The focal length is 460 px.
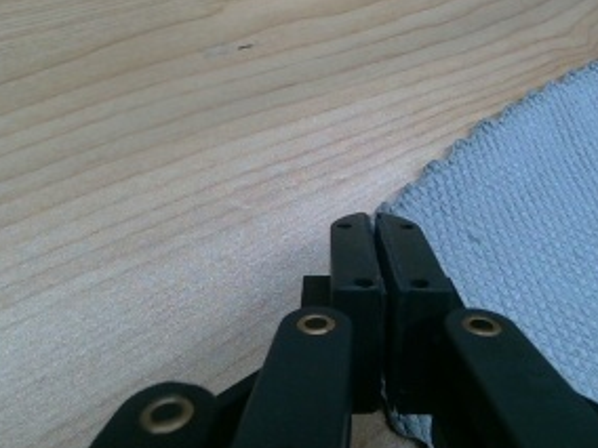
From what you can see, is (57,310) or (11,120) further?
(11,120)

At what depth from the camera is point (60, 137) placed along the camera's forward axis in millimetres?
127

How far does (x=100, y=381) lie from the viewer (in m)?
0.10

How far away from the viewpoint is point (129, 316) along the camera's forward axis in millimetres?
104

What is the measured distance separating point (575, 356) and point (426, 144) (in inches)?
2.90

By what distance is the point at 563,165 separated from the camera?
14.3 centimetres

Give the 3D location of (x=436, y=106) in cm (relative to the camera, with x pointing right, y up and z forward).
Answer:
(4.7, 4.0, 15.2)

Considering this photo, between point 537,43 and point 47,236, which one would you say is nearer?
point 47,236

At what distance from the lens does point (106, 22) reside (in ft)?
0.50

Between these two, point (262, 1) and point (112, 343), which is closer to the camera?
point (112, 343)

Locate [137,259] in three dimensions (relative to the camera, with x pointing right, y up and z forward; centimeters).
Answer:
(-3.8, -0.9, 11.1)

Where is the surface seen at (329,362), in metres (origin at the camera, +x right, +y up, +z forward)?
(0.004, -0.019, 0.062)

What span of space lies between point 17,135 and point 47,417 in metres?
0.07

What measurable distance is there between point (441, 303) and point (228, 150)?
0.08 metres

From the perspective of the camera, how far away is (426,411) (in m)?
0.08

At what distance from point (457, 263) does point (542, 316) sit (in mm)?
24

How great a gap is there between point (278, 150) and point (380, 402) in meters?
0.08

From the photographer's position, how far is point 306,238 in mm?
119

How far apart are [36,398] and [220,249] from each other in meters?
0.05

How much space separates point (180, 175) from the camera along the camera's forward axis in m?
0.12

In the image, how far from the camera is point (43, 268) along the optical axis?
0.353ft

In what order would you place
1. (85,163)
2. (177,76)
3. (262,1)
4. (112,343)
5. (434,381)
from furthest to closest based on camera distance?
(262,1) → (177,76) → (85,163) → (112,343) → (434,381)

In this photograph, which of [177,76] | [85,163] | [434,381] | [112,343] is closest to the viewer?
[434,381]
